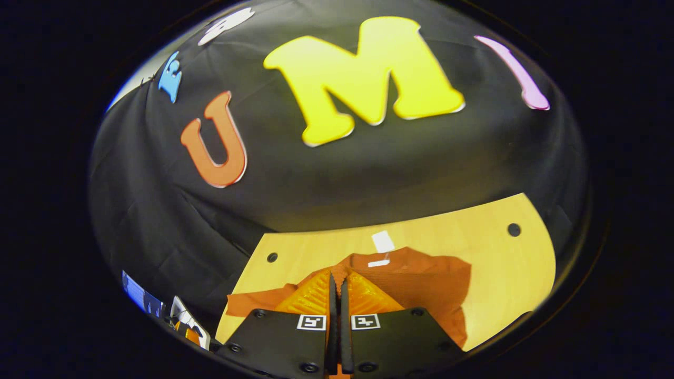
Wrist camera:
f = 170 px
### Tell me how far into the scene the spot at (295, 227) sits, measured from the camera. [cm] Digits only.
61.2

### Can you estimate how far the spot at (307, 67) is from the spot at (424, 113)? [cm] Digits only.
26.5

### For this photo, is the spot at (263, 162) or the spot at (307, 67) closer to the camera?
spot at (307, 67)

### Compare the depth of the spot at (368, 258) and the spot at (324, 214). Which is farther?
spot at (324, 214)

### Depth of the spot at (424, 113) from the viewer? [cm] Digits only.
27.8

### Estimate how far from the lens the spot at (433, 202) is. [cm] Digits only.
43.8

